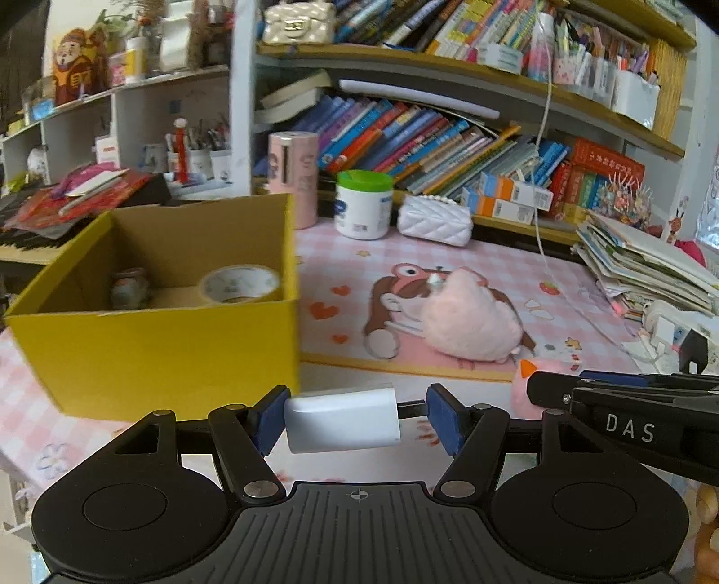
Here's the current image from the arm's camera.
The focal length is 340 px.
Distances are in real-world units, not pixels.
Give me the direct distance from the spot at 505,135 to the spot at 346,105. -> About 31.4cm.
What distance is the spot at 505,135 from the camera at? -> About 54.2cm.
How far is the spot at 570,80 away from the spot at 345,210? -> About 48.0cm.
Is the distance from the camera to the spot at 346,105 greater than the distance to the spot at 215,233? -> Yes.
